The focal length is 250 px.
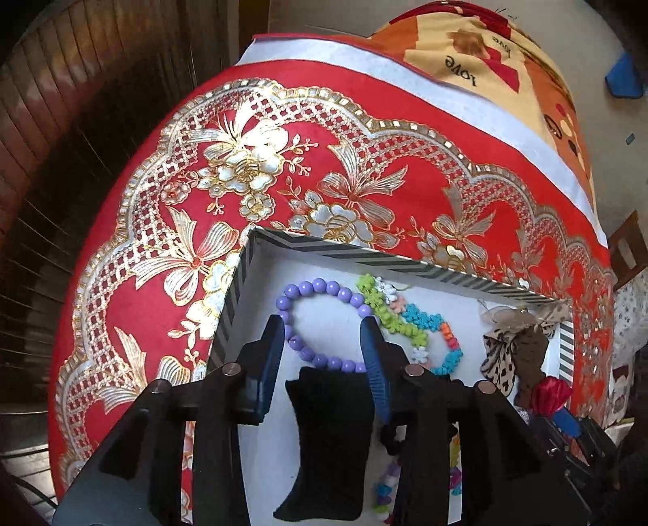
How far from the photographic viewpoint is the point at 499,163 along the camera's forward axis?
0.204m

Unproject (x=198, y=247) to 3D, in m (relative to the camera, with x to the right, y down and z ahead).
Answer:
(-0.087, -0.012, 0.163)

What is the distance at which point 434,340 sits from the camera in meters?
0.163

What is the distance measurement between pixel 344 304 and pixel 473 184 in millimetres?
172

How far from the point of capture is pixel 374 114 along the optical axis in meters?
0.197

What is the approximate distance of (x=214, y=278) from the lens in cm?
15.8

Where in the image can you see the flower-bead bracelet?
(417,328)

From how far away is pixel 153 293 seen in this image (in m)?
0.145

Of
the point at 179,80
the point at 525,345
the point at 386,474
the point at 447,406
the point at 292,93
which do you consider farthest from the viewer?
the point at 179,80

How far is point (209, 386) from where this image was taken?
0.068 meters

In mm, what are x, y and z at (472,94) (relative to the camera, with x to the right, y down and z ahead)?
(177, -200, 201)

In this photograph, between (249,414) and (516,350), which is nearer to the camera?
(249,414)

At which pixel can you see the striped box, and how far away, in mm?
(365, 253), 144 mm

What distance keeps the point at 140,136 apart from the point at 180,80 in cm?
12.9

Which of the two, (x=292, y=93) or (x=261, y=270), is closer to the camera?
(x=261, y=270)

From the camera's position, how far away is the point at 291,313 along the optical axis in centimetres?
15.5

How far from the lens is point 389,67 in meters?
0.195

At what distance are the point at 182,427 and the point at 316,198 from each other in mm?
174

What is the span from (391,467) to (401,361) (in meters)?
0.115
